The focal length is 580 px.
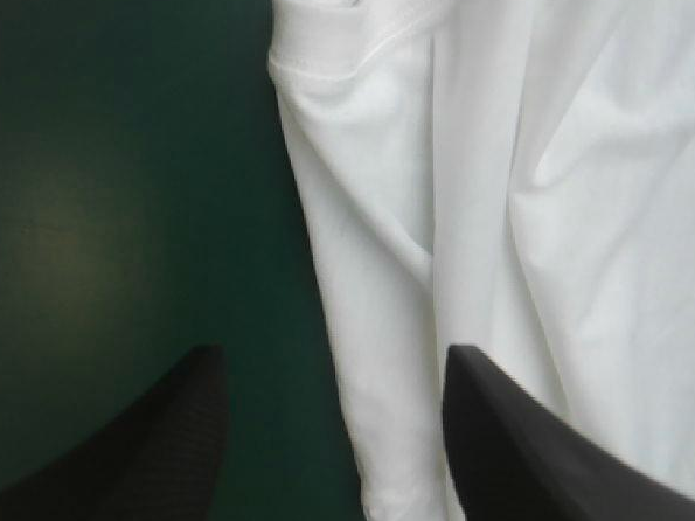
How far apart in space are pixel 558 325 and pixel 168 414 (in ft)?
0.541

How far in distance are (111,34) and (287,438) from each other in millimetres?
154

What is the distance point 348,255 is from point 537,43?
3.76 inches

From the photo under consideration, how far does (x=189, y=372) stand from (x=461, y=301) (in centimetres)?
12.6

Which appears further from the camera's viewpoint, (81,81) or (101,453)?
(81,81)

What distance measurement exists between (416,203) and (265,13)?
0.082m

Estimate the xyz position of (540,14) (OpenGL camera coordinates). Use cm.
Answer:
(6.4, 8.2, -19.2)

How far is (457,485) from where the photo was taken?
0.113 metres

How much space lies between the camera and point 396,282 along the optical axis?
0.209 meters

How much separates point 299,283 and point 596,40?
0.131 metres

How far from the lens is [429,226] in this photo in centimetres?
20.6

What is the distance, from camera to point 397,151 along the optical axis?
19.9 cm

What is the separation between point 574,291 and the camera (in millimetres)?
214

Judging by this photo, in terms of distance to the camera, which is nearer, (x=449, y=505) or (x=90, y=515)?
(x=90, y=515)

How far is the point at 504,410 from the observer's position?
91 millimetres

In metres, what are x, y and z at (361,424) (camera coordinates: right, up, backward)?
(0.005, -0.060, -0.216)

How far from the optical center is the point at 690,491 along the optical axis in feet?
0.774

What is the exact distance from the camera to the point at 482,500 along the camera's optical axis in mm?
98

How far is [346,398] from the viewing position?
0.215 m

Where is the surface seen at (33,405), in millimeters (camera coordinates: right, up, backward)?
(-112, -52, -209)
